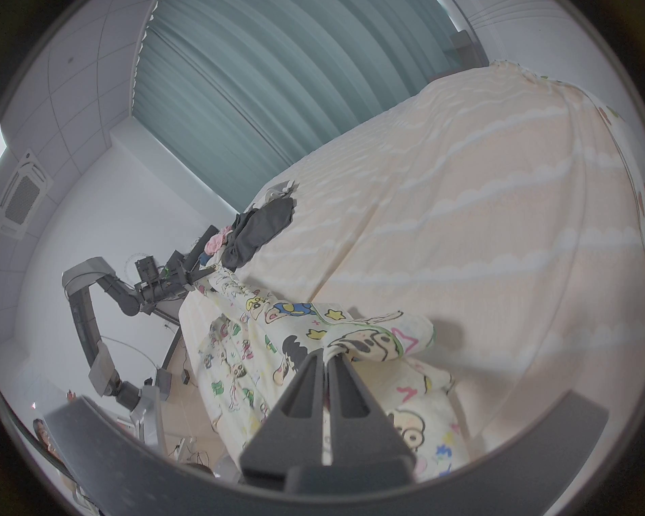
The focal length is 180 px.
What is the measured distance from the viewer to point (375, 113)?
1.024 m

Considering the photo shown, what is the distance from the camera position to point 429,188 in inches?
7.67

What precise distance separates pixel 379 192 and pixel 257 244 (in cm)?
44.0

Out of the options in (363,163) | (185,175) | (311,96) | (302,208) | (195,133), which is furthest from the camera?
(185,175)

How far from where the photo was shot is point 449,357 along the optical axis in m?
0.113

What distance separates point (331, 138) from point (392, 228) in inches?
57.11

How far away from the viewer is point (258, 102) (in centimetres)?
116.6

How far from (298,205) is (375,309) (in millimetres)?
493

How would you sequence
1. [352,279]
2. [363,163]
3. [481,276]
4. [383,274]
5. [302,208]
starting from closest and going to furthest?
[481,276]
[383,274]
[352,279]
[363,163]
[302,208]

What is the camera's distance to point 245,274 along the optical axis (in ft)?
1.767

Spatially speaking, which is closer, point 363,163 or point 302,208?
point 363,163

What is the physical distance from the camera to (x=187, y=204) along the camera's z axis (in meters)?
2.203

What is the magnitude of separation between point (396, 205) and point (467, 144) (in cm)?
12.8

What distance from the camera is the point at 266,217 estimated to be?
607 mm

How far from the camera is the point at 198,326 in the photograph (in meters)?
0.573

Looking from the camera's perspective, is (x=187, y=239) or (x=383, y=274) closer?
(x=383, y=274)

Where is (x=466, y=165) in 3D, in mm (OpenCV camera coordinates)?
(163, -104, 149)

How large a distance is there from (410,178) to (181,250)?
3.028 meters

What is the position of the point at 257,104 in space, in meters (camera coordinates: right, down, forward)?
(-0.566, -1.347, 1.178)

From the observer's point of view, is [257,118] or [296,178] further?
[257,118]

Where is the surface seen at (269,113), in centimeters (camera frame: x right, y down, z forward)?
(-46.1, -127.2, 123.7)

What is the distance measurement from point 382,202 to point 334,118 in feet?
4.349

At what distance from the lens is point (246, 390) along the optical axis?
0.224m
